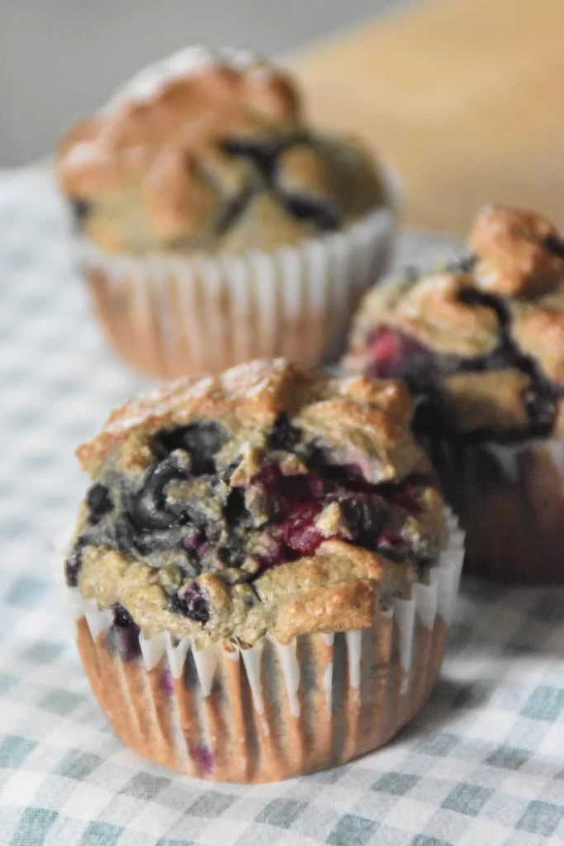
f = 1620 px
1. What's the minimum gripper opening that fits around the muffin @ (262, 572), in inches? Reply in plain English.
The muffin @ (262, 572) measures 2.7 in across.
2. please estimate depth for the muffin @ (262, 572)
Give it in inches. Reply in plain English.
The muffin @ (262, 572) has a depth from the camera of 11.0 in.
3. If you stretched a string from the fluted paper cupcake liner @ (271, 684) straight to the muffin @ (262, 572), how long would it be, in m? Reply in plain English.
The distance separating the fluted paper cupcake liner @ (271, 684) and the muffin @ (262, 572) is roughly 0.019 m.
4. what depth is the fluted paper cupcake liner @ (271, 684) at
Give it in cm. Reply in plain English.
The depth of the fluted paper cupcake liner @ (271, 684) is 27.9 cm.
